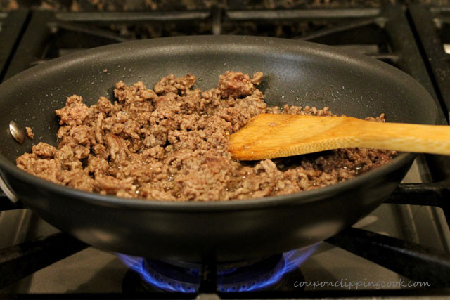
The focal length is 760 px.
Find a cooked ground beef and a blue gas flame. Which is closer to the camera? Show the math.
Cooked ground beef: at (182, 145), depth ≈ 49.6 cm
Blue gas flame: at (235, 287), depth ≈ 43.5 cm
Comparison: 43.5 < 49.6
Closer: blue gas flame
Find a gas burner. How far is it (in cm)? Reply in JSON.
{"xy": [225, 274], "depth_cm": 43.8}
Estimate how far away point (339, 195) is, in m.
0.374
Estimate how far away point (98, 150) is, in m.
0.489
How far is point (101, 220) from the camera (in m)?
0.375
